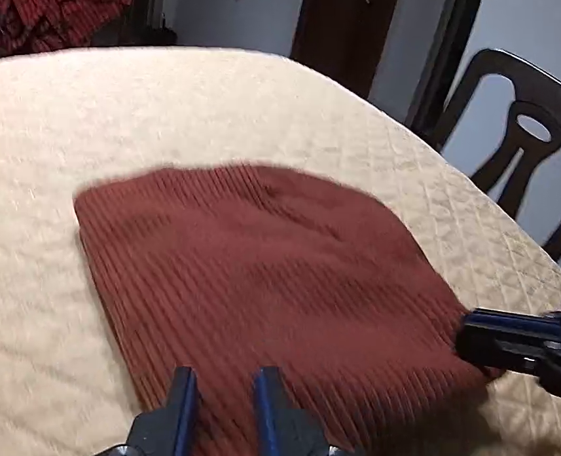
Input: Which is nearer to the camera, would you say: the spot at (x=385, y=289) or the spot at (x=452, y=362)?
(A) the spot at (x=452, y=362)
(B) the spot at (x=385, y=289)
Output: (A)
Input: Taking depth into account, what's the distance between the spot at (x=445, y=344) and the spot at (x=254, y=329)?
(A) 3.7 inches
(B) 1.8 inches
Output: (A)
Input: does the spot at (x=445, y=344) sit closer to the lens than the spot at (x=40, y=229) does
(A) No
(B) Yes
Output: (B)
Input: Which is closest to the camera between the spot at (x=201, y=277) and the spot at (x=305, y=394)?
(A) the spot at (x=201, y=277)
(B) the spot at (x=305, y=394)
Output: (B)
